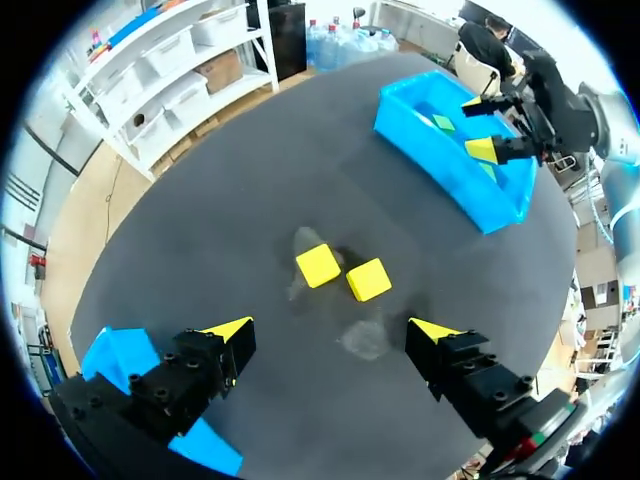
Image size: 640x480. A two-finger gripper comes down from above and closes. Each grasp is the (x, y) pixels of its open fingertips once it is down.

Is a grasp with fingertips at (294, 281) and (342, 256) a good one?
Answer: Yes

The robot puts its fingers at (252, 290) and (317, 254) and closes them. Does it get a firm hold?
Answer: No

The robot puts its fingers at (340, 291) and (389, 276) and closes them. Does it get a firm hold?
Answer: Yes

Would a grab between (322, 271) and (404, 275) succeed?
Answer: No

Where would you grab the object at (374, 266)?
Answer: [[341, 293], [387, 270]]

